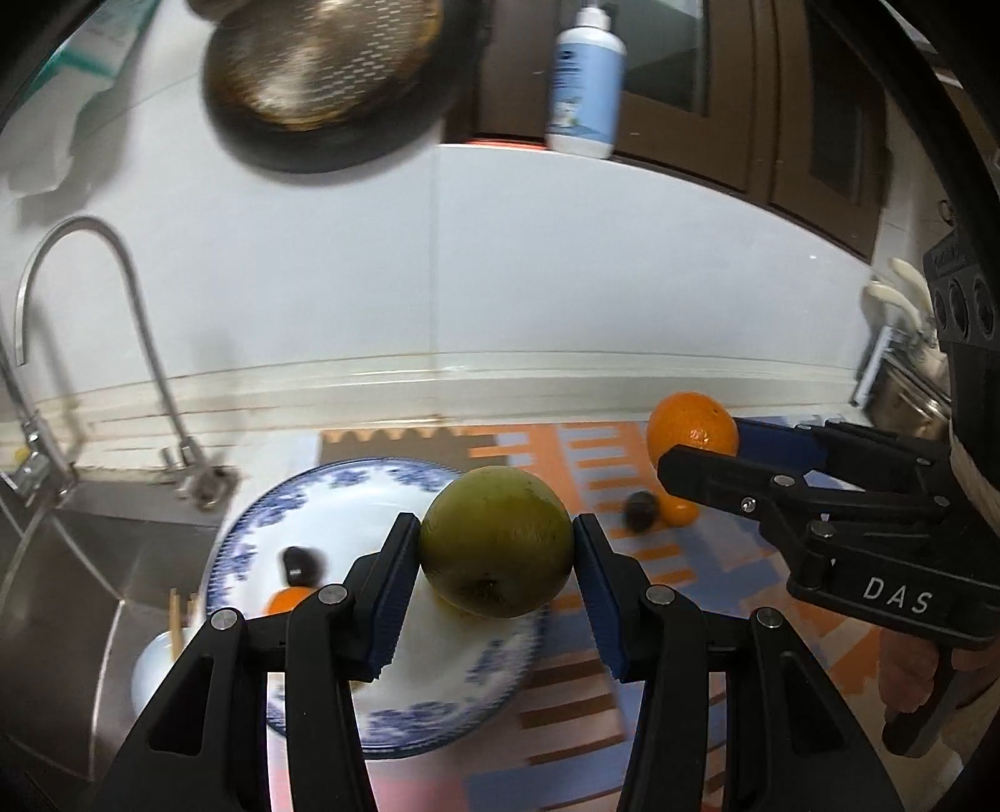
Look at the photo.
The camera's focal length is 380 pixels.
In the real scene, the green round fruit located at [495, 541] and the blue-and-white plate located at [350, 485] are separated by 20.8 cm, point to point.
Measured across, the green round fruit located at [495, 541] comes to 4.7 cm.
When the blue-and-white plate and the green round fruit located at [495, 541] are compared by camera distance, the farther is the blue-and-white plate.
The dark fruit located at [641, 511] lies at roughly 25.3 cm from the camera.
